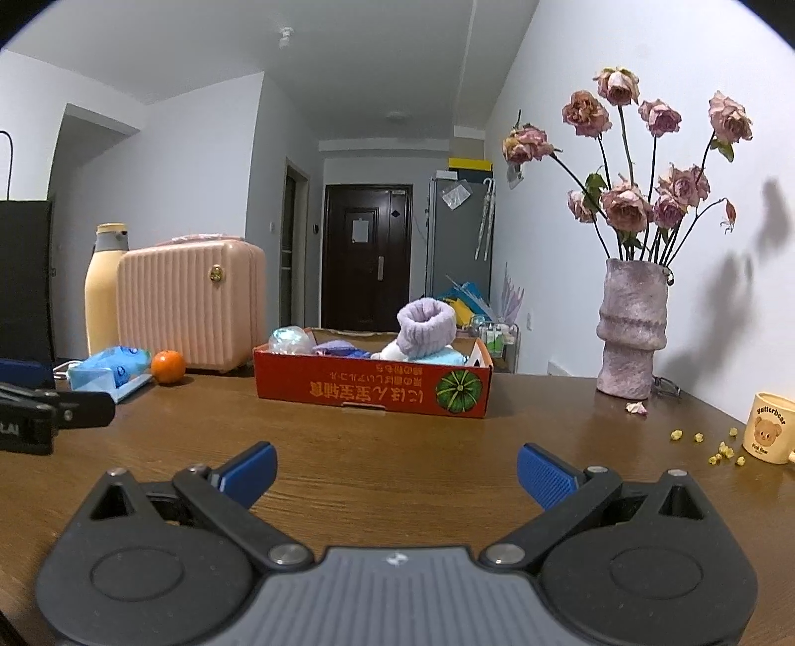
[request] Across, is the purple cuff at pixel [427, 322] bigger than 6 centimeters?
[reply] yes
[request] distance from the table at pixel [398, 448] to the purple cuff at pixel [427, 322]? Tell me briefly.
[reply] Roughly 17.6 centimeters.
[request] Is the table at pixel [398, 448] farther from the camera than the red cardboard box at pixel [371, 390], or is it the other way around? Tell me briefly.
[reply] The red cardboard box is further.
